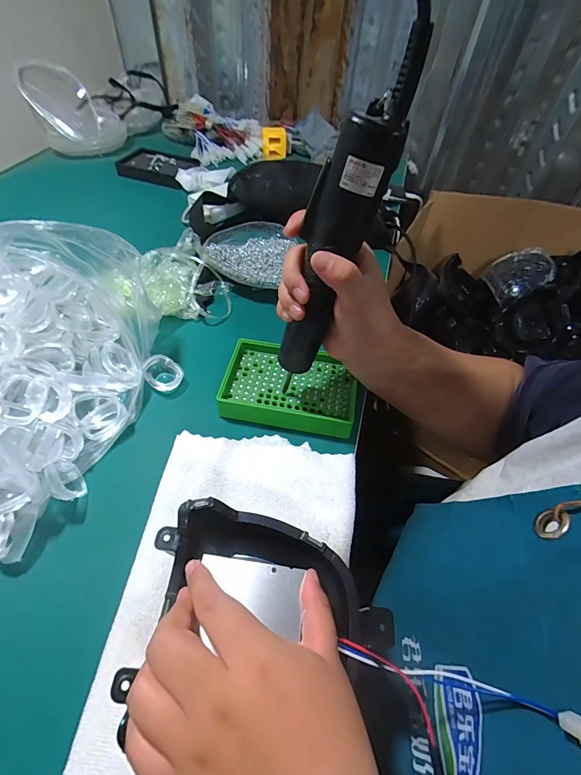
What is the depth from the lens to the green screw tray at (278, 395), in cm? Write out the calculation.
Edge pixels: (222, 380), (356, 402)
True size across the line of sight ≈ 14.6 cm
Size in pixels = √((356 - 222)² + (402 - 380)²) = 136 px
Focal length ≈ 360 px
Depth = focal length · true size / size in pixels = 360 · 14.6 / 136 = 38.6 cm
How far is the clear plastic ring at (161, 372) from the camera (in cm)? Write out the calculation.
Edge pixels: (145, 360), (178, 386)
True size across the line of sight ≈ 4.6 cm
Size in pixels = √((178 - 145)² + (386 - 360)²) = 42 px
Depth = focal length · true size / size in pixels = 360 · 4.6 / 42 = 39.4 cm
